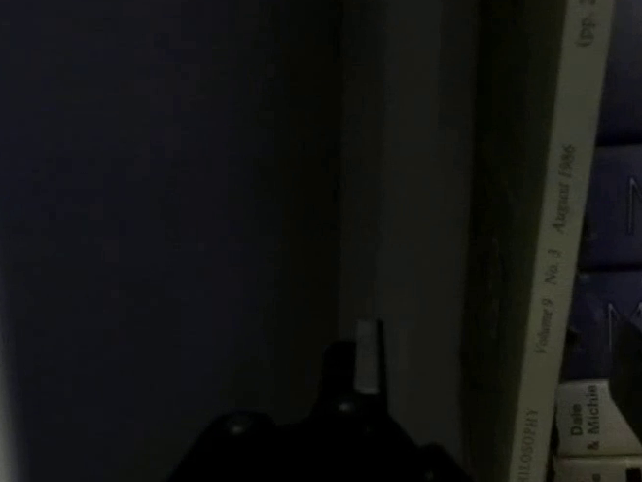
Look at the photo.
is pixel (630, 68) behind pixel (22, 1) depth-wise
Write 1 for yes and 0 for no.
1
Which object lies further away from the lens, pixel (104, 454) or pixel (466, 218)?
Pixel (466, 218)
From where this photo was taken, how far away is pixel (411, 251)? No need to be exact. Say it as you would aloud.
Thirty-eight centimetres
